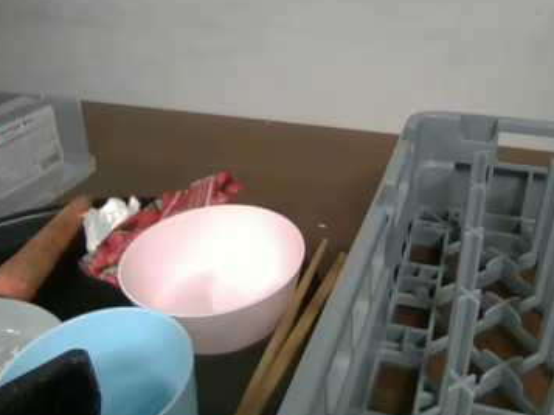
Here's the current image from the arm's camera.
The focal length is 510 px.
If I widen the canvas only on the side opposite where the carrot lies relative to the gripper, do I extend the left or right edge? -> right
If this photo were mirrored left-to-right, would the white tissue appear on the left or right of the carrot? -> left
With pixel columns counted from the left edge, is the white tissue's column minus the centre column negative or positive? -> negative
